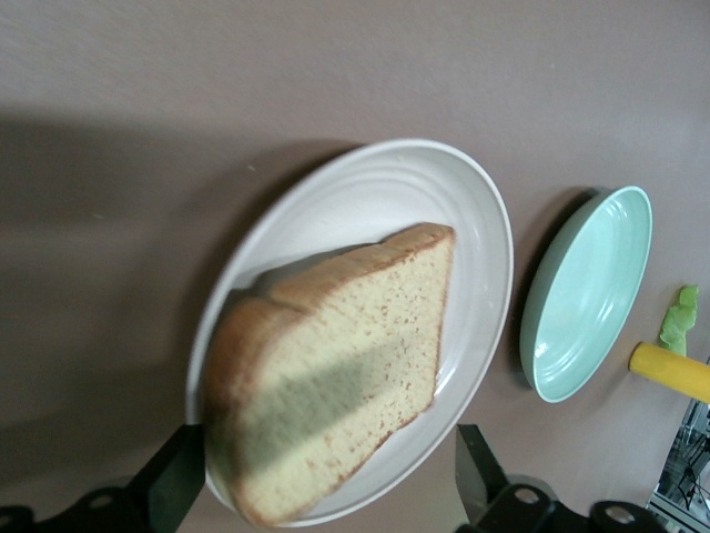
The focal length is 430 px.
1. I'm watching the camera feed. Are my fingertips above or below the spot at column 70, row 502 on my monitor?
above
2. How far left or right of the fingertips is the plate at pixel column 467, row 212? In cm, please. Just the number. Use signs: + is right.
7.2
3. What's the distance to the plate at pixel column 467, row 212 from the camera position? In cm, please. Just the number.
24.4
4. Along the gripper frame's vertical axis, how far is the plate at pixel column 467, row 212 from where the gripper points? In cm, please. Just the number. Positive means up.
8.8
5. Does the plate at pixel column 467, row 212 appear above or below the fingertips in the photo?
above
